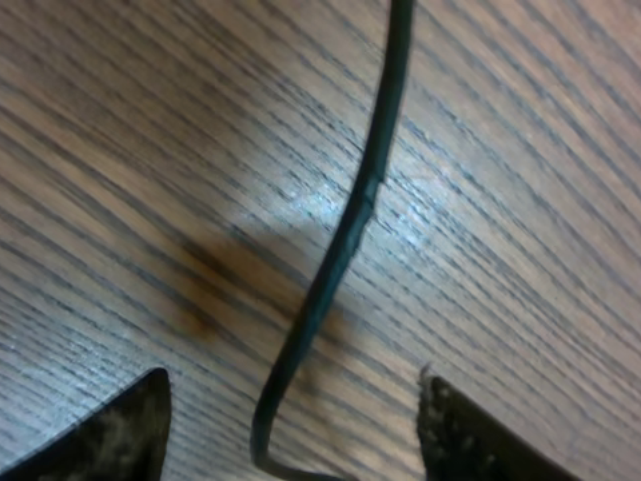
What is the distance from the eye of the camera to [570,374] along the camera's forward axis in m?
0.14

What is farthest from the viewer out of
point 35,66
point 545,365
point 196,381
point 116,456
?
point 545,365

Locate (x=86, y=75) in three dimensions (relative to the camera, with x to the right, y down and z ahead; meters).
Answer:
(-0.054, -0.038, 0.097)

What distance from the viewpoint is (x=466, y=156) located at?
12.0 centimetres

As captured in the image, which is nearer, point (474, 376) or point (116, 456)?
point (116, 456)

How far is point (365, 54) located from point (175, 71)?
0.153 feet

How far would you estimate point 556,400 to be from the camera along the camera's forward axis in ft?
0.47

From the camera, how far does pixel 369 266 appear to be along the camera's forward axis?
0.12m

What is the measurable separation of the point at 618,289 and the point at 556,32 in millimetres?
80

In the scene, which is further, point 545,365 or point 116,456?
point 545,365

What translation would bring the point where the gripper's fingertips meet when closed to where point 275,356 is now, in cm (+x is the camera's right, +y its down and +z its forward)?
(-0.7, -0.2, 2.5)

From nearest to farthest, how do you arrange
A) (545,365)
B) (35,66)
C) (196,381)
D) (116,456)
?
(116,456)
(35,66)
(196,381)
(545,365)

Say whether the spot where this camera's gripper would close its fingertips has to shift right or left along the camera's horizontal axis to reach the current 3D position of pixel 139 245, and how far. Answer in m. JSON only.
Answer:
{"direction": "left", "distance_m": 0.040}

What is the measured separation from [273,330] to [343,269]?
26mm

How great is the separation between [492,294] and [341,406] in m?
0.06

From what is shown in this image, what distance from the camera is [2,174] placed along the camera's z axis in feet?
0.32

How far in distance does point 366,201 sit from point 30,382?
100 millimetres

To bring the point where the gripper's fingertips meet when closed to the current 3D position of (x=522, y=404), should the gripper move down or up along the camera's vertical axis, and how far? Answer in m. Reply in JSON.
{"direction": "down", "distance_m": 0.018}

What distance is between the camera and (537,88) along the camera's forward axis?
12.0 cm

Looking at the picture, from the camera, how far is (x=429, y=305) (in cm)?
12.6

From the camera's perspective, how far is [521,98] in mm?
120

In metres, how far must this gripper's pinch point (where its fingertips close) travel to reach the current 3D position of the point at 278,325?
0.03

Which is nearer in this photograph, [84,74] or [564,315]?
[84,74]

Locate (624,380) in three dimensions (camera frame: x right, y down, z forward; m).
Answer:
(0.100, 0.046, 0.146)

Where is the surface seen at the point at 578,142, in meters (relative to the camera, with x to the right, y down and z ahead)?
(0.073, -0.028, 0.126)

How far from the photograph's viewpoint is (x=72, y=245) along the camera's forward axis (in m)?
0.10

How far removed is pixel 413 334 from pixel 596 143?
76 millimetres
